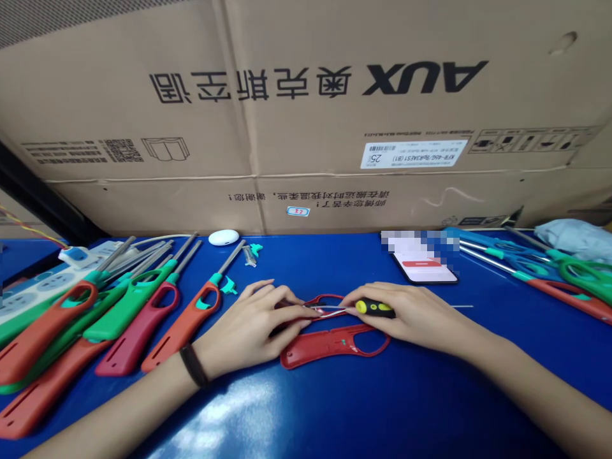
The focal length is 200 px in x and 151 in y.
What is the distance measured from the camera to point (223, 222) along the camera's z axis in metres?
0.41

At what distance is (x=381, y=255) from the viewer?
0.39m

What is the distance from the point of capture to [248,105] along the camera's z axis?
0.26 meters

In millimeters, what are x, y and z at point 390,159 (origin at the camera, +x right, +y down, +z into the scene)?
(127, -142, 324)

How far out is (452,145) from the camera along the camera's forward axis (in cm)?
31.5

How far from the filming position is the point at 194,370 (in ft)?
0.58

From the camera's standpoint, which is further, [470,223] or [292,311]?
[470,223]

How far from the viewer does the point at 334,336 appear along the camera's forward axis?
0.25 m

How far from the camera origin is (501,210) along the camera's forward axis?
0.45 meters

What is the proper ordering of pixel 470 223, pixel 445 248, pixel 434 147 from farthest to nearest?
pixel 470 223
pixel 445 248
pixel 434 147

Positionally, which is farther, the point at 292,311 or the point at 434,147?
the point at 434,147

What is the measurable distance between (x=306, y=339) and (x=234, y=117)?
0.38 m

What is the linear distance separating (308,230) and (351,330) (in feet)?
0.83

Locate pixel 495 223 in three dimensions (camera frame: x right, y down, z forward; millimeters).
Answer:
(409, -16, 479)

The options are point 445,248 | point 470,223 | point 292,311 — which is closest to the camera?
point 292,311

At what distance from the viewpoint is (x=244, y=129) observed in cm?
28.0

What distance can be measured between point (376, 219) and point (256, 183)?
25.4 centimetres

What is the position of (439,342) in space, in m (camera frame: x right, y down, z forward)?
(0.122, 0.139, 0.200)

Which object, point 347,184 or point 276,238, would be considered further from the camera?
point 276,238

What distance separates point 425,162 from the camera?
333mm

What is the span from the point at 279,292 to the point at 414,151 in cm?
32.7

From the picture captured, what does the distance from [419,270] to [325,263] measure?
15.2 centimetres

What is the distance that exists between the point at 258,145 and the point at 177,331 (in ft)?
1.11
